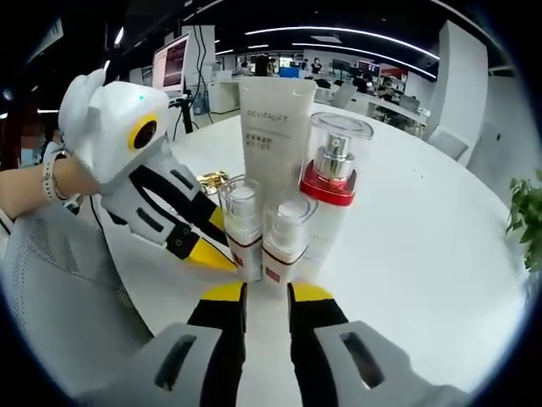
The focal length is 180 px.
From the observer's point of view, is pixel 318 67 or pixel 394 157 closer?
pixel 394 157

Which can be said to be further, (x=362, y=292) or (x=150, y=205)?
(x=362, y=292)

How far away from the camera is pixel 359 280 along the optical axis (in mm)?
183

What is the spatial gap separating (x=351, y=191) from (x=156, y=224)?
14.2 centimetres

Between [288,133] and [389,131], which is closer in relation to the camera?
[288,133]

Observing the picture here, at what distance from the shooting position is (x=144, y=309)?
147 millimetres

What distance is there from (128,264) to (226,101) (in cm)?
368.3

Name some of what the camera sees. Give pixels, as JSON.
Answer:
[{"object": "white table", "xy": [423, 254]}]

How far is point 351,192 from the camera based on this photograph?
0.10 metres

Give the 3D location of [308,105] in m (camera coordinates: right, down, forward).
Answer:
(0.024, -0.058, 0.092)

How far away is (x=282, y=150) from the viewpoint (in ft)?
0.38

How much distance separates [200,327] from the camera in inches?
2.16

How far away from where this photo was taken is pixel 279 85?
9.2 centimetres

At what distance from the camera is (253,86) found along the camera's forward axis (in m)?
0.10

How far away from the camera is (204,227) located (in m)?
0.16

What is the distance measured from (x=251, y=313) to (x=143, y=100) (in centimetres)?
20.3

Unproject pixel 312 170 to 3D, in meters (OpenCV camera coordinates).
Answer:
(0.029, -0.022, 0.114)

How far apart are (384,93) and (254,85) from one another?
3940 mm
